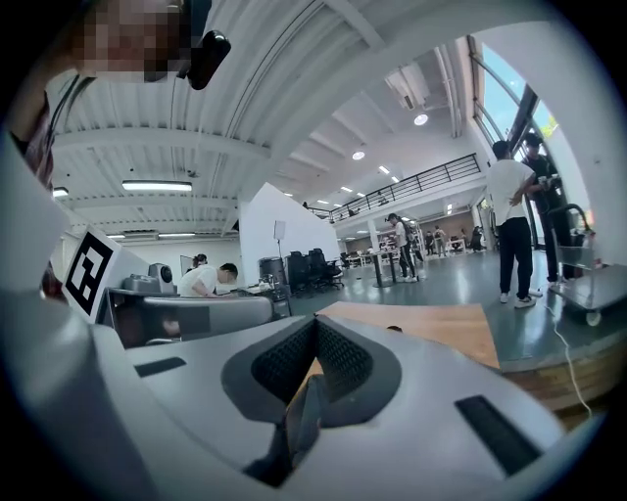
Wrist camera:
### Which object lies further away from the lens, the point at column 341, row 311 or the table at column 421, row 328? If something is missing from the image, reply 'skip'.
the point at column 341, row 311

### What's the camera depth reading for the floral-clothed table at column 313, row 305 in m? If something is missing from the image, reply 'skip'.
skip

